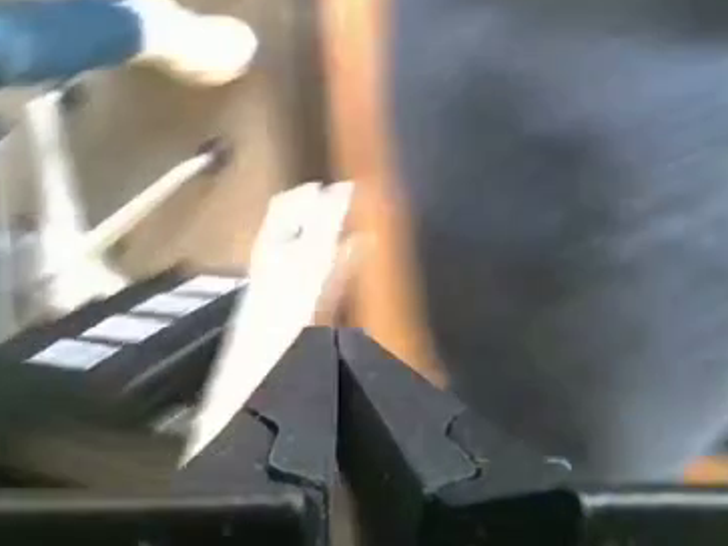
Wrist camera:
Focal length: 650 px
the surface at (263,187) camera range (centimeters):
122.0
greater camera distance (the surface at (596,47), the surface at (241,133)):
surface at (241,133)
nearer the camera, the surface at (109,133) or the surface at (716,83):
surface at (716,83)
closest between the surface at (187,181) and the surface at (41,274):
surface at (41,274)
est. distance the surface at (109,133) to the surface at (263,187) (centimeters):
37.5
